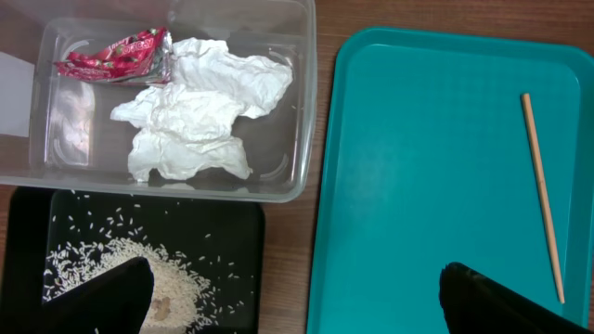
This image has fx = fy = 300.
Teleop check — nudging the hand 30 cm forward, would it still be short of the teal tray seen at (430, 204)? nope
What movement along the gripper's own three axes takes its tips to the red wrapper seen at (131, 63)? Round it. The move is 18 cm to the left, 3 cm up and 26 cm forward.
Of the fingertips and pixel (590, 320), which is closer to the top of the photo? The fingertips are closer to the top edge than pixel (590, 320).
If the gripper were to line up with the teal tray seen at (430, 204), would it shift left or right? My answer: right.
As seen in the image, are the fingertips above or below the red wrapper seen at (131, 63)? The fingertips appear below the red wrapper seen at (131, 63) in the image.
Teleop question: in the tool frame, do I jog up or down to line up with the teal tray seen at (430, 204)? To aim directly at the teal tray seen at (430, 204), the end effector must shift, in its own frame, down.
